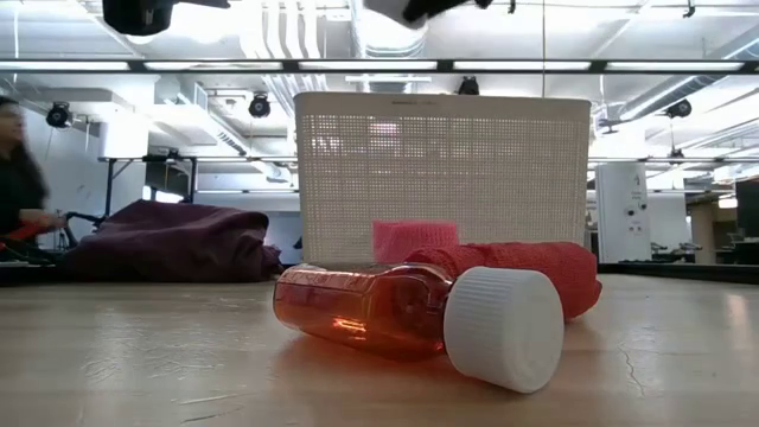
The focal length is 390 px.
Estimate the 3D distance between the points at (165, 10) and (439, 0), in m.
0.285
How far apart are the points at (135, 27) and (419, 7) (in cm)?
28.1
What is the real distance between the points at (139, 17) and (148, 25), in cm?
1.0
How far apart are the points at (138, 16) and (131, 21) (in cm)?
2.3
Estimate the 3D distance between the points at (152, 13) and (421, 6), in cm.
28.5
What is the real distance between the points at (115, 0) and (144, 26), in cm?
3.4
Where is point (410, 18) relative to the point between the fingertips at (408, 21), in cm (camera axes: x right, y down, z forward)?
0.2, 0.1, -0.9
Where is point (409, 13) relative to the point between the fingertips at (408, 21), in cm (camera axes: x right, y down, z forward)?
0.0, -0.3, -1.0
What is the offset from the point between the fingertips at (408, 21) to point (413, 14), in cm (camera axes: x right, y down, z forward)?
0.4, -0.2, -1.1
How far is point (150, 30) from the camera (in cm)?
39.7
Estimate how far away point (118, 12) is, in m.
0.361
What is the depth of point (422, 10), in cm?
38.4
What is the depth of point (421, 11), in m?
0.385
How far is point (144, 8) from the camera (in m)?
0.383
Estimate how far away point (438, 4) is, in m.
0.378
